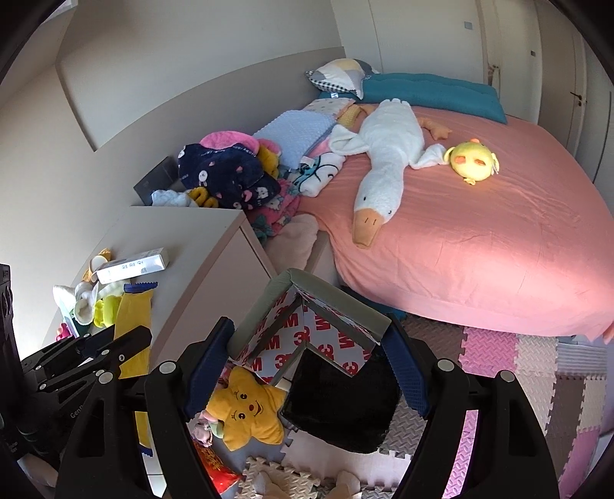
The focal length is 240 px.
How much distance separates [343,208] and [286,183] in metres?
0.195

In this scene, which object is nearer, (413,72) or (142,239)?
(142,239)

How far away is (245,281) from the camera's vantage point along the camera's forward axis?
0.412 meters

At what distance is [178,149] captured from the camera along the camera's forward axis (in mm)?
684

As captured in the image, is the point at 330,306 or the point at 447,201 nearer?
the point at 330,306

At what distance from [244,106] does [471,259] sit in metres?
1.096

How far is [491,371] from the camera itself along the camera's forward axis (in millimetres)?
647

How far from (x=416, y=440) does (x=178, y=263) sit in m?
0.919

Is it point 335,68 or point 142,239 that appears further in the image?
point 335,68

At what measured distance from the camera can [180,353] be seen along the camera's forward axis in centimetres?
28.3

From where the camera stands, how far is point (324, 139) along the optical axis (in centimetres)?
88.1

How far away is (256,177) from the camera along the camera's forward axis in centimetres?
59.4

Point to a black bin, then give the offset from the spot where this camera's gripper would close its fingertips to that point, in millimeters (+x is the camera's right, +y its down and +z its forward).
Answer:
(342, 406), offset (127, 503, 597)

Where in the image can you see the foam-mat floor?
[537, 369]

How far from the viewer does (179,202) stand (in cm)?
52.3

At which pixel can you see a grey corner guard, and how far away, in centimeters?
(326, 295), 10.9 centimeters

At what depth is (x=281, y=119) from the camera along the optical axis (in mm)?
929

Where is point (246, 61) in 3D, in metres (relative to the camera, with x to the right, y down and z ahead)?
(-0.292, -0.947, 0.814)

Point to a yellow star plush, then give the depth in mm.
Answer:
(246,415), 714 mm

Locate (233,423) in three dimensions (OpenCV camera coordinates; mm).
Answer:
(-269, 615, 685)

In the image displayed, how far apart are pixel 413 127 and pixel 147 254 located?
97.9 cm
